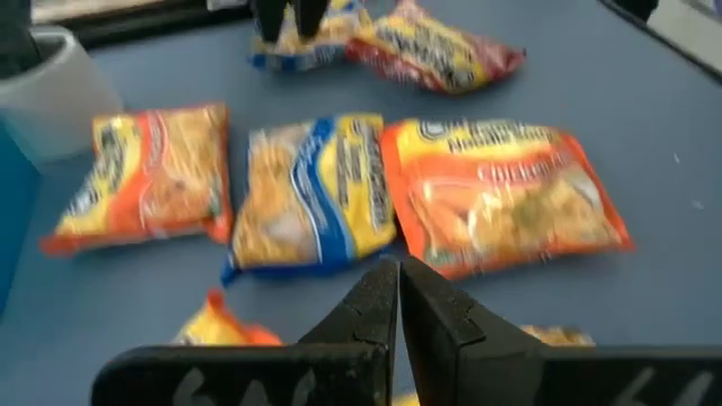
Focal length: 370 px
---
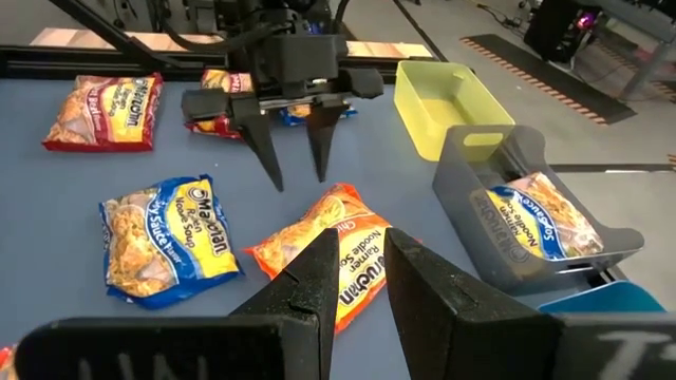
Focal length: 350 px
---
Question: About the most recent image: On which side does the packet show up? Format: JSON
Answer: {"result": "left"}

